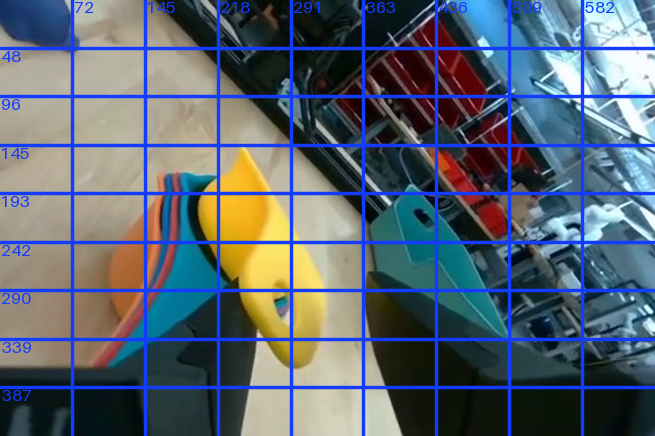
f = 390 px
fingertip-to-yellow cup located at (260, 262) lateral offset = 1.4 centimetres left.
